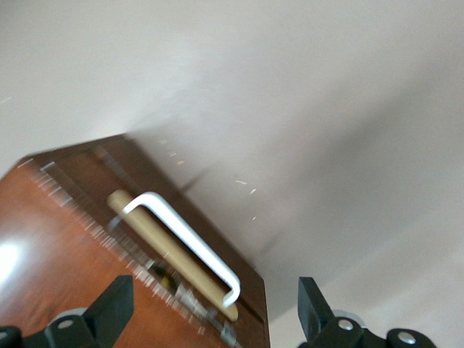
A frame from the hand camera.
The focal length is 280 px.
<question>What forward distance along the tool axis separates the fingertips from the white handle, in m?</question>
<answer>0.139</answer>
<question>Tell me which way, left or right, the TCP should go for the white handle.</question>
<answer>left</answer>
<question>To point my fingers straight at the white handle, up or down in my image?</question>
<answer>up</answer>
